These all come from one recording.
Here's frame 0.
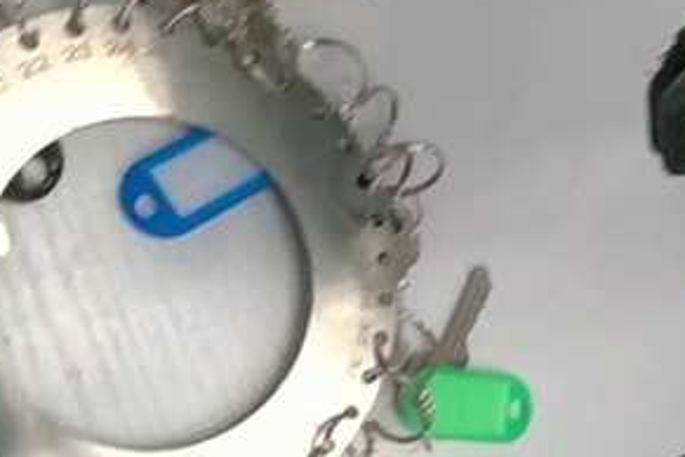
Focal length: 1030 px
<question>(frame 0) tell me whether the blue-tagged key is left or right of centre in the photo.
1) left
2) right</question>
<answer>1</answer>
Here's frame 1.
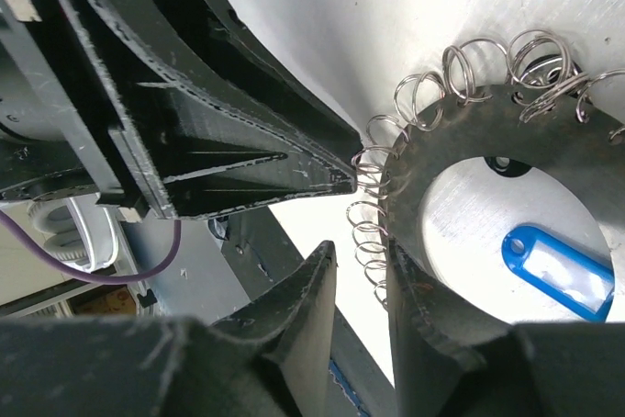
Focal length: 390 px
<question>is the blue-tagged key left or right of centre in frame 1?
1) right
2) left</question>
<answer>1</answer>
